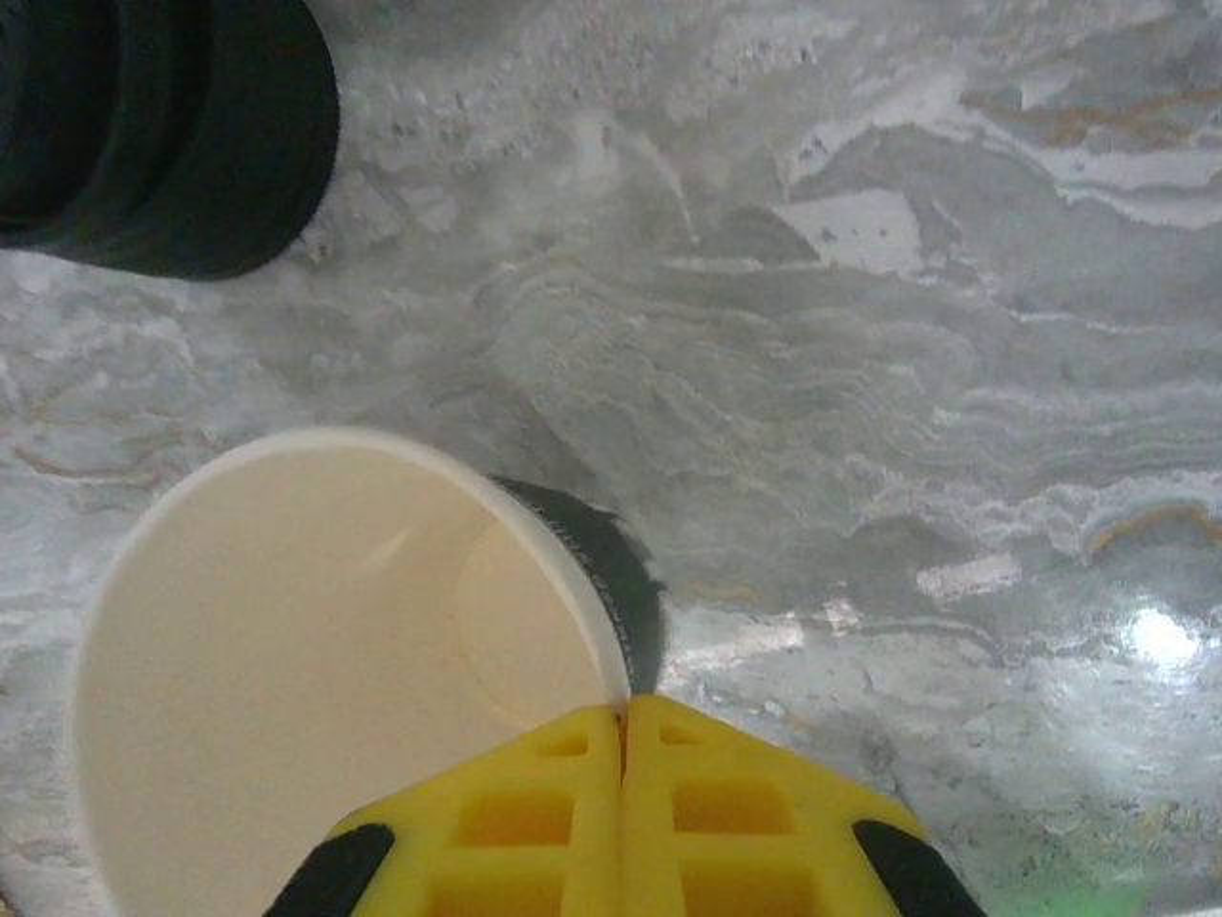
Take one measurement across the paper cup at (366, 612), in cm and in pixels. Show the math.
Actual size ≈ 12.6 cm
Edges: (75, 780), (569, 497)
Apparent size = √((569 − 75)² + (780 − 497)²) = 569 px
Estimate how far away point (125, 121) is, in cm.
14.5
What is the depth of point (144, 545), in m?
0.108
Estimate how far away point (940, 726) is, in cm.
20.2
